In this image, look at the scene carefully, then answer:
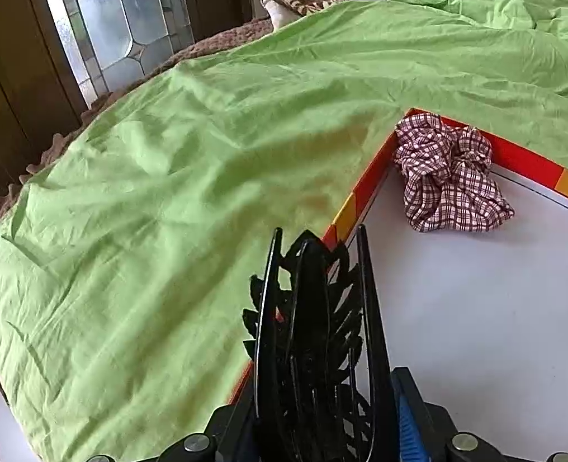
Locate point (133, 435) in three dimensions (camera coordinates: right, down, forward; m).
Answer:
(-0.074, 0.090, 0.128)

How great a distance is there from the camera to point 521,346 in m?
0.134

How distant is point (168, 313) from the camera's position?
0.164m

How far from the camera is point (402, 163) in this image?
0.186 meters

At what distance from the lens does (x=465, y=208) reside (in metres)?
0.174

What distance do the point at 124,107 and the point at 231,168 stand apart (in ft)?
0.673

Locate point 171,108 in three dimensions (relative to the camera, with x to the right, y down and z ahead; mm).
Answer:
(-108, -119, 303)

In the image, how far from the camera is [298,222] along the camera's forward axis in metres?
0.196

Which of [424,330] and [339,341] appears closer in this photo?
[339,341]

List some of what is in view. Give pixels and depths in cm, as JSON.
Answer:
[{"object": "green sheet", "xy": [164, 193], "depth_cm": 22.2}, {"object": "red checked scrunchie", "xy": [450, 176], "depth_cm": 18.0}, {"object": "white floor", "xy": [473, 317], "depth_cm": 14.8}]

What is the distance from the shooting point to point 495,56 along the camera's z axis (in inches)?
13.68

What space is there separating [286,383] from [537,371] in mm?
130

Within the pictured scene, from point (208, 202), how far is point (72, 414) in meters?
0.146

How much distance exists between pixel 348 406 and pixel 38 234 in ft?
0.889

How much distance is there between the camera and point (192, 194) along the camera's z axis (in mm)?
212

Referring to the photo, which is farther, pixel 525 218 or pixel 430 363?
pixel 525 218

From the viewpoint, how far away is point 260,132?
10.08 inches

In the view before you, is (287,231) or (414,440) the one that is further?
(287,231)
